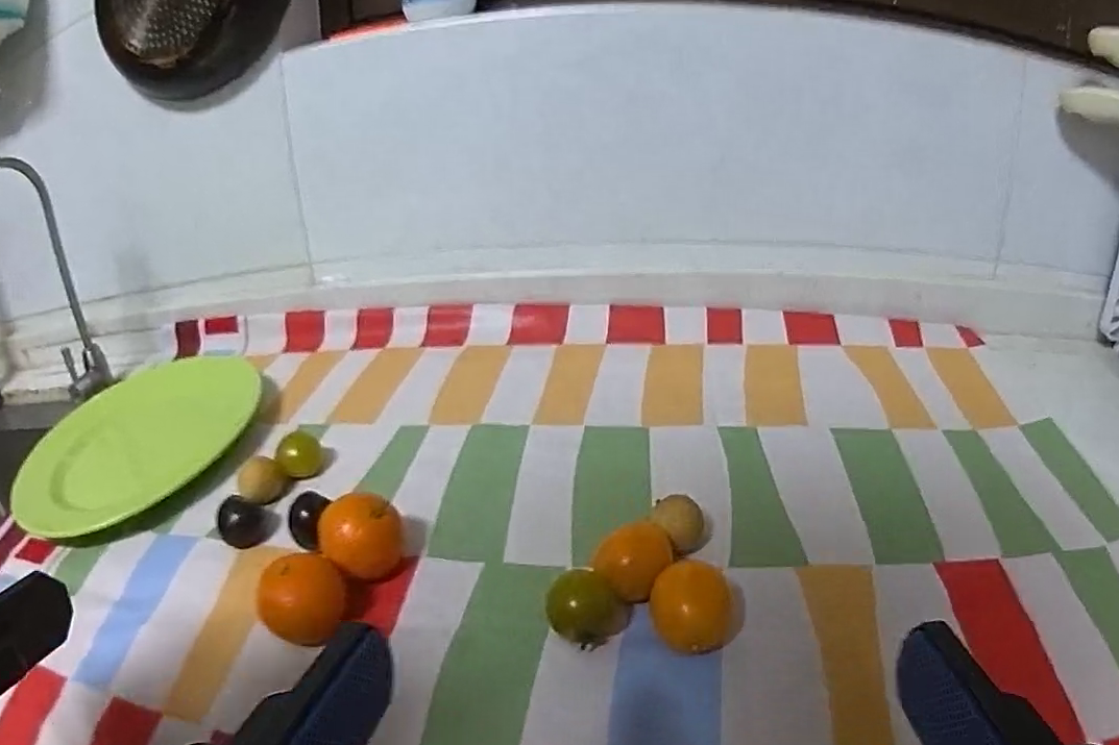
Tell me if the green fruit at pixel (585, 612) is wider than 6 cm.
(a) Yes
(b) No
b
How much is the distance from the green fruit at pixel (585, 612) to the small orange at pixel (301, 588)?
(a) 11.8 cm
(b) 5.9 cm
a
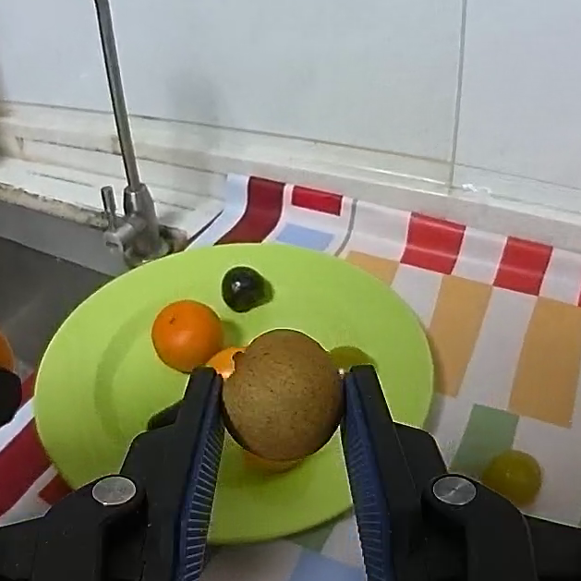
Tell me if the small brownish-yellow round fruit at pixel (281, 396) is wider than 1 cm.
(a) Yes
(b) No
a
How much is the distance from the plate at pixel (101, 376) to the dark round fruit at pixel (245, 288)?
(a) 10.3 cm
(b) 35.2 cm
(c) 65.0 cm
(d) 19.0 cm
a
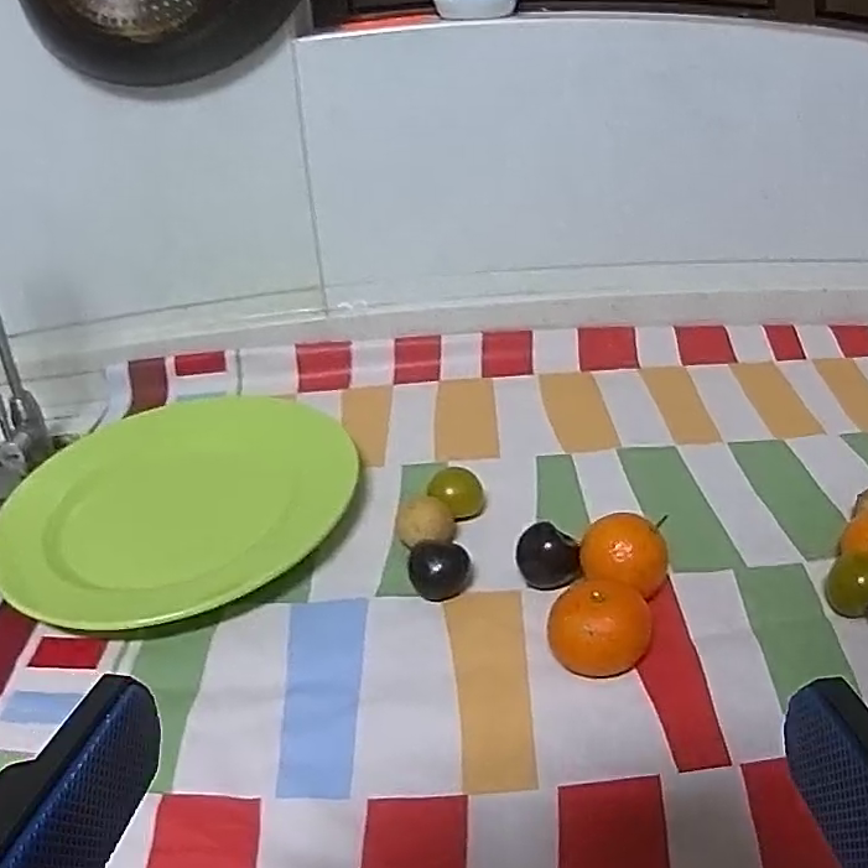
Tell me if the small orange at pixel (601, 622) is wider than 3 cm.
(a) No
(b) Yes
b
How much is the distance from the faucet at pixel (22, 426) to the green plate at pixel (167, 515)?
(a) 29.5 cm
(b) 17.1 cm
b
